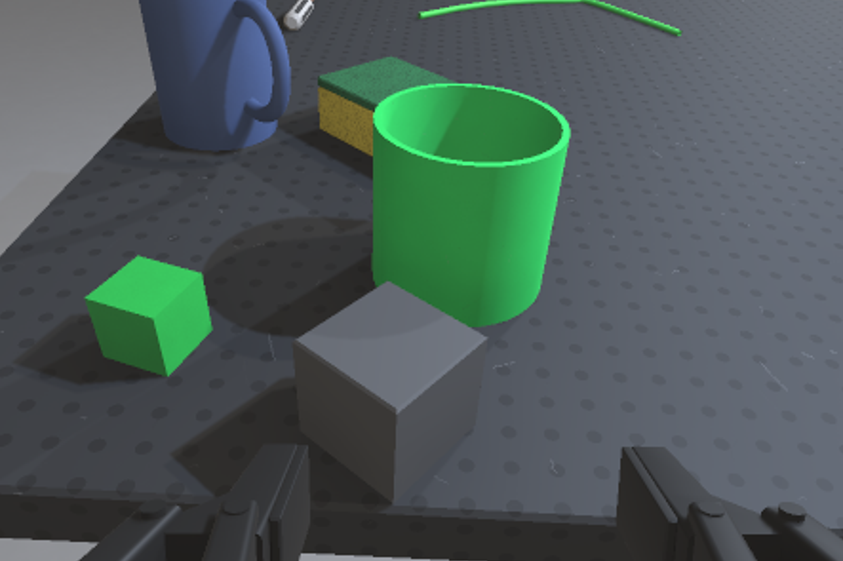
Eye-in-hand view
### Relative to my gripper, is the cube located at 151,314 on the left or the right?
Left

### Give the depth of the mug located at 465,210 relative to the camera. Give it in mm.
258 mm

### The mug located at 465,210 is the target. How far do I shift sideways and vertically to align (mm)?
Right: 6 mm, up: 50 mm

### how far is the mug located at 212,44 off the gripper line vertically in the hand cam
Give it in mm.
Up: 127 mm

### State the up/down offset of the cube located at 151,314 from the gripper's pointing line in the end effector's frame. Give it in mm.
Up: 15 mm

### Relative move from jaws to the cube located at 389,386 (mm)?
Left: 20 mm, up: 5 mm, forward: 49 mm

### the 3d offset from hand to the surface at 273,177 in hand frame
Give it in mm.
Left: 97 mm, up: 54 mm, forward: 252 mm

